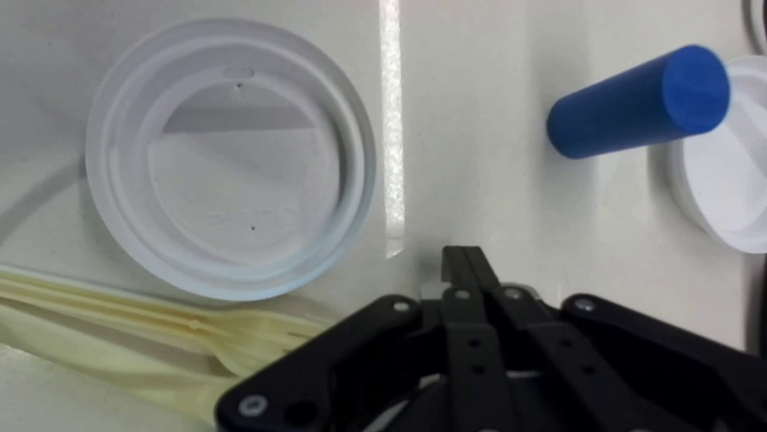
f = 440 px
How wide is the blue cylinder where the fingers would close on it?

about 28 mm

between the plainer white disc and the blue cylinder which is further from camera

the plainer white disc

